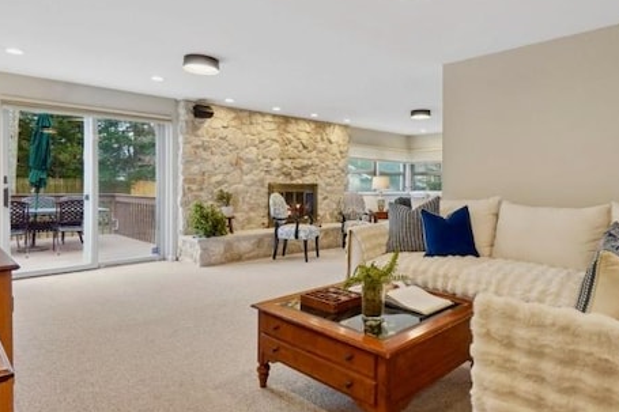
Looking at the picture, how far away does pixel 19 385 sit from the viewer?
247 centimetres

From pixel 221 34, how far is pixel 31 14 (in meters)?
1.19

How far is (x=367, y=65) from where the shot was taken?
12.8 ft

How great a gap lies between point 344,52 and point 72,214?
444 cm

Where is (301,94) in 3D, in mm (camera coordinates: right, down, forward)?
(-85, -1400, 5222)

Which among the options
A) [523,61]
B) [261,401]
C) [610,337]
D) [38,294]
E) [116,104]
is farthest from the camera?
[116,104]

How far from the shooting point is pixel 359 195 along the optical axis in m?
7.49

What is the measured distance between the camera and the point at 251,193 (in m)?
6.39

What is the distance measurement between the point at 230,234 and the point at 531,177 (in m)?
3.96

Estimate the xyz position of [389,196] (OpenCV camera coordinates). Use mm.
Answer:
(1700, -208, 8646)

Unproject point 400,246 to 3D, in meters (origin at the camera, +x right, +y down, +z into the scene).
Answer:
(0.74, 0.32, 3.31)

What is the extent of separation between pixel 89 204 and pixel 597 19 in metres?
5.46

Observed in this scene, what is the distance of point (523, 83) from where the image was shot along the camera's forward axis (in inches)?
128

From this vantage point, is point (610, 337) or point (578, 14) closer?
point (610, 337)

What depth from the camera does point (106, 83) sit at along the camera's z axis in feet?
16.3

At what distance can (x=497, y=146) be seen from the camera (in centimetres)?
346

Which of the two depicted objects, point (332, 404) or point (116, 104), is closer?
point (332, 404)

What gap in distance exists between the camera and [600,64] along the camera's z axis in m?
2.79

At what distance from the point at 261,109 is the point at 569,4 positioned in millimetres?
4523

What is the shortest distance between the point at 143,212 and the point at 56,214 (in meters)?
1.08

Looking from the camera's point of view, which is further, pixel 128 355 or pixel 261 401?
pixel 128 355

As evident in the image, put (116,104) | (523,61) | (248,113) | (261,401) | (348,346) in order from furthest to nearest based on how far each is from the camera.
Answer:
(248,113) → (116,104) → (523,61) → (261,401) → (348,346)

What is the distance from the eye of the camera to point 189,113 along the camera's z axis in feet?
18.7
